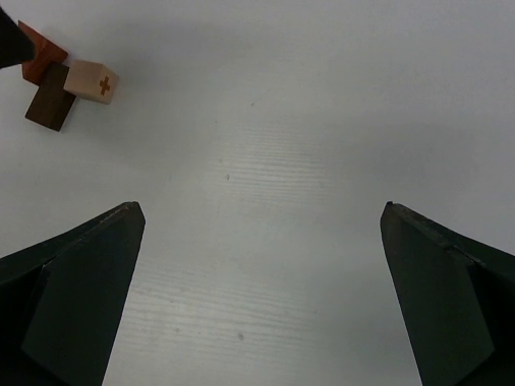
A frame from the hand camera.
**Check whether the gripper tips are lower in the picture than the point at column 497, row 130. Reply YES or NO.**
YES

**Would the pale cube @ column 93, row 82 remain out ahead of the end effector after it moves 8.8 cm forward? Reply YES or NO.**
YES

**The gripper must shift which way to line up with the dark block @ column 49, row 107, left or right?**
left

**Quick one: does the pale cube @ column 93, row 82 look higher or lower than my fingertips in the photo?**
higher

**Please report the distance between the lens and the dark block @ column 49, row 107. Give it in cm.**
36.5

